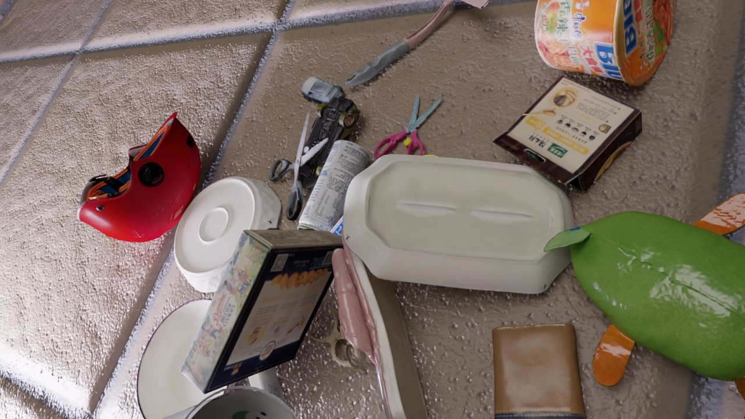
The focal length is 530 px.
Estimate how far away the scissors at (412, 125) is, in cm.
79.4
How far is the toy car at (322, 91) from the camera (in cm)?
91.6
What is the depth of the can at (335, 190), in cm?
78.0
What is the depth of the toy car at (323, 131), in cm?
84.3
